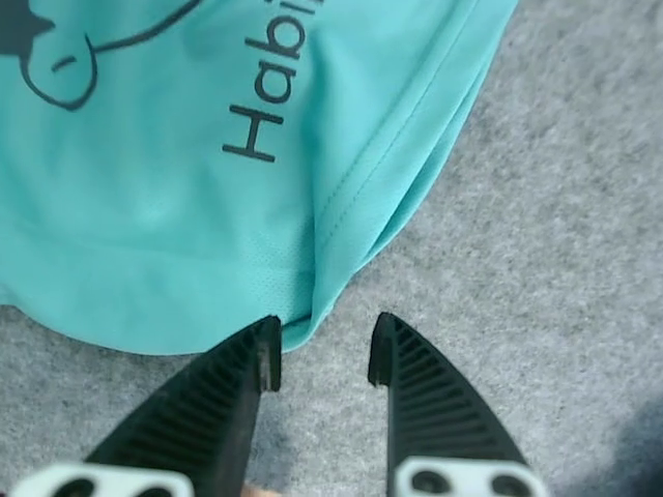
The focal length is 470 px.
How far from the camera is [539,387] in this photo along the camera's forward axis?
192 mm

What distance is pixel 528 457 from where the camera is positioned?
19.9 centimetres

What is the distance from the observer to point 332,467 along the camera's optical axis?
19.7 centimetres

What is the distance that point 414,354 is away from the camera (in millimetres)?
107

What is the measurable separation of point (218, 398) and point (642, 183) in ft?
0.545

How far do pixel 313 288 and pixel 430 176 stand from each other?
0.194ft

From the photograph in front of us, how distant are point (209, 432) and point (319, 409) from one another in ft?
0.362

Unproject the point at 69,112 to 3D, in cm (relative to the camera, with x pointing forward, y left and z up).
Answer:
(15.6, 9.0, 4.6)

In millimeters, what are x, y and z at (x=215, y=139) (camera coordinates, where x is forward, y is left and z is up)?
(162, 42, 38)

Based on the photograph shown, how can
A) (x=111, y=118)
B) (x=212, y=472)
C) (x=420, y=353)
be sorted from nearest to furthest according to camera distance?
1. (x=212, y=472)
2. (x=420, y=353)
3. (x=111, y=118)

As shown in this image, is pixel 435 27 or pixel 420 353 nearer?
pixel 420 353

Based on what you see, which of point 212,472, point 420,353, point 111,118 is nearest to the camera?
point 212,472

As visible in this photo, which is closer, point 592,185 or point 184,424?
point 184,424

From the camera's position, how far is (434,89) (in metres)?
0.162

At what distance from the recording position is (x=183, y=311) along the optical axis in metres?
0.173

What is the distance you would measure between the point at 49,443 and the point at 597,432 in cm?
22.7

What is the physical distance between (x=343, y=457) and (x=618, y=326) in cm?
12.3

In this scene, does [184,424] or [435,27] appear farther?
[435,27]

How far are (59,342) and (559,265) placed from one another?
0.194m

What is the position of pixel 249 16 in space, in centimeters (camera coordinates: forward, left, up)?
(15.3, 2.9, 7.6)

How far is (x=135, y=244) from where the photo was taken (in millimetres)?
168

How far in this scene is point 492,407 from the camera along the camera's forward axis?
0.635ft

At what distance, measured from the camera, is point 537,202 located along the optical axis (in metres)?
0.174
